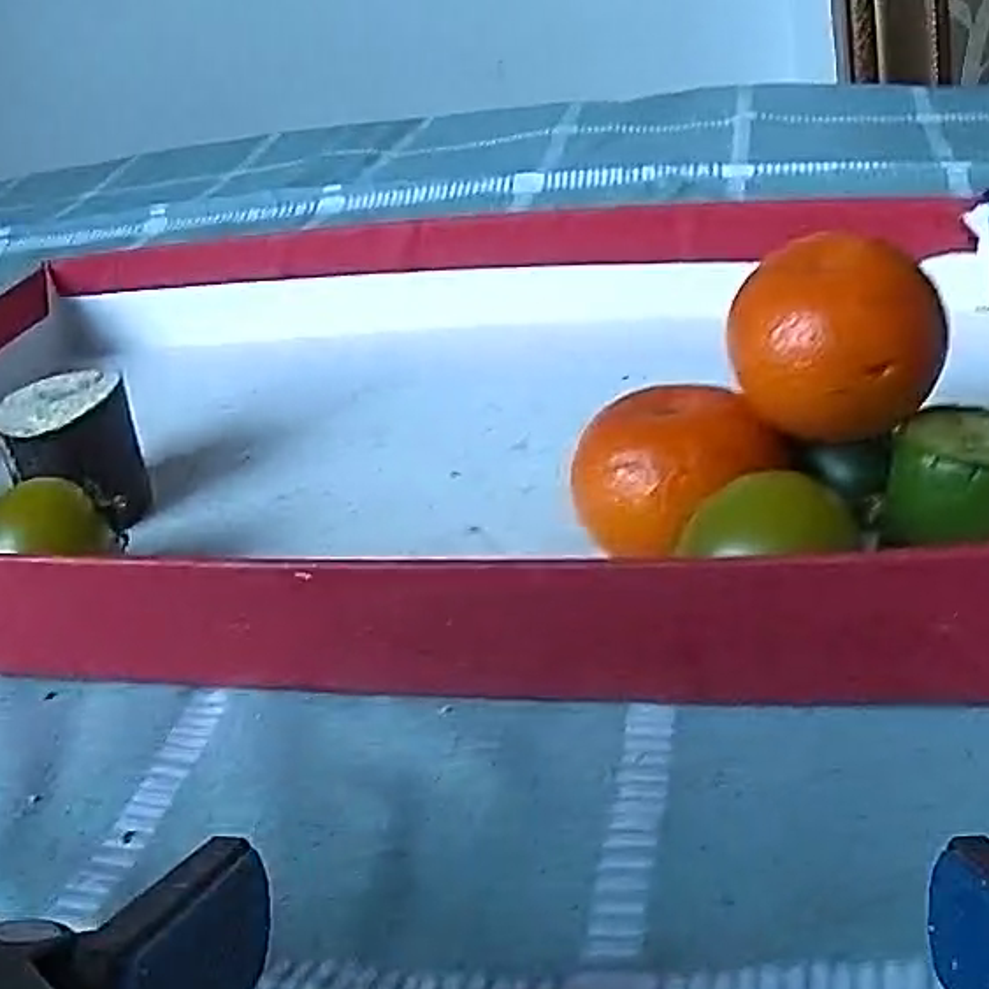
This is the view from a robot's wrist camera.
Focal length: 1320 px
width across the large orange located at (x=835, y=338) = 44 millimeters
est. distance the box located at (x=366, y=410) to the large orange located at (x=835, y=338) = 161 millimeters
